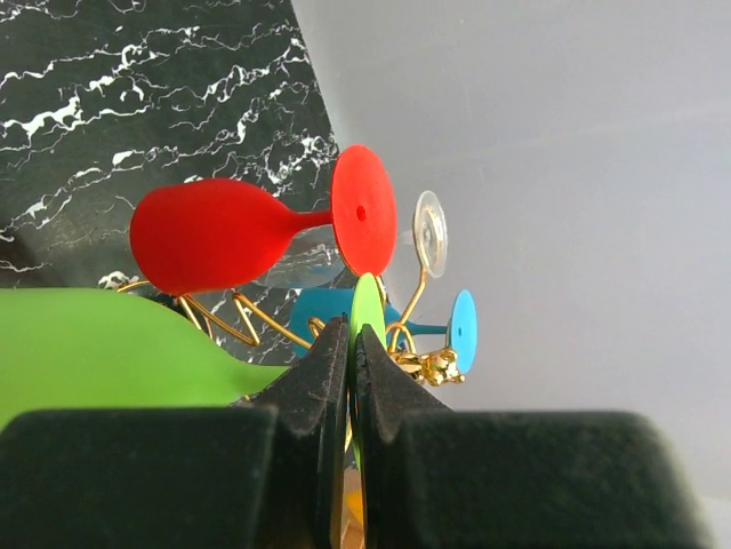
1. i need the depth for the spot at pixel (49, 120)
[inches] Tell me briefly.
Measured from the camera, the spot at pixel (49, 120) is 15.5 in away.
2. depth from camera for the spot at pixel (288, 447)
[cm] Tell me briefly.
The z-distance from the camera to the spot at pixel (288, 447) is 4.2 cm.
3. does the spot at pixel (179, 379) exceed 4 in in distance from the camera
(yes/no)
yes
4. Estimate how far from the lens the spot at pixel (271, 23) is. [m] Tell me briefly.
The camera sees the spot at pixel (271, 23) at a depth of 0.666 m.
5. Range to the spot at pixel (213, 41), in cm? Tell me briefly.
Relative to the camera, the spot at pixel (213, 41) sits at a depth of 56.5 cm.
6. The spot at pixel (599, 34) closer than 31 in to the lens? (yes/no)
yes
